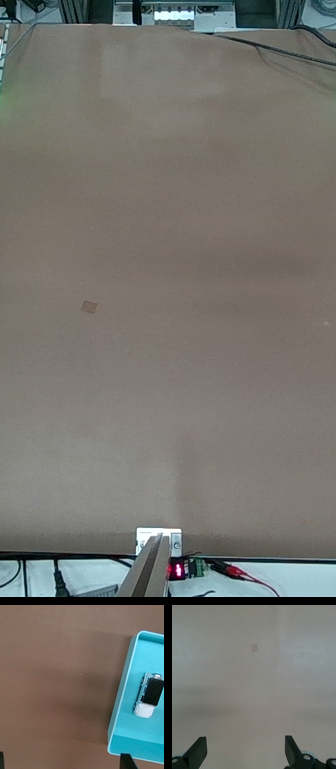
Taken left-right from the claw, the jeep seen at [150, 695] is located 211 mm right.
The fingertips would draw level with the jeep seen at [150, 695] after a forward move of 364 mm.
